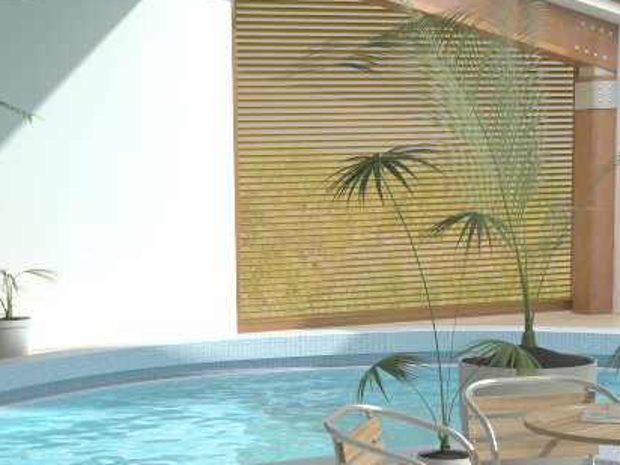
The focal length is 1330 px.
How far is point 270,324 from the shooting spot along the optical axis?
13.7 m

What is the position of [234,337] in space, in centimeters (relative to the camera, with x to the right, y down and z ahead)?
(-71, 99, 1258)

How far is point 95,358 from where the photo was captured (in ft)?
38.2

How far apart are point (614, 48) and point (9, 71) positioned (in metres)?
6.49

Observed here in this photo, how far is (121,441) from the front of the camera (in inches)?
365

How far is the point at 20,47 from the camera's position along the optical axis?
12294 mm

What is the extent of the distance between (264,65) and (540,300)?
4.30 metres

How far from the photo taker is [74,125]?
12.5 m

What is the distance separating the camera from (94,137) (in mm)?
12640

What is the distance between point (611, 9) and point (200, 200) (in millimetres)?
4714

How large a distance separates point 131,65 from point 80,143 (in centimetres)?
90

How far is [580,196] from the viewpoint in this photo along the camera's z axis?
15.0m

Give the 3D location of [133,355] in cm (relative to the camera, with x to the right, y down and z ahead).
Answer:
(-159, 111, 1195)

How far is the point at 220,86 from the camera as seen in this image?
43.3 feet

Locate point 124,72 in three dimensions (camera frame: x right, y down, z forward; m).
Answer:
(-1.77, -1.51, 12.76)

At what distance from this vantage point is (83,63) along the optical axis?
41.3 feet
